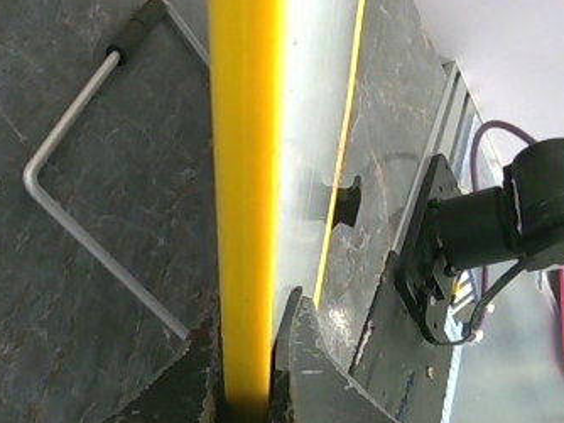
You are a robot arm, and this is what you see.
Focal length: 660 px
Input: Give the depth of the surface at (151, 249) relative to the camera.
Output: about 11.3 in
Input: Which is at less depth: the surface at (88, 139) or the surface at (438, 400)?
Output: the surface at (88, 139)
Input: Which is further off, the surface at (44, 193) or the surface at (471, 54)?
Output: the surface at (471, 54)
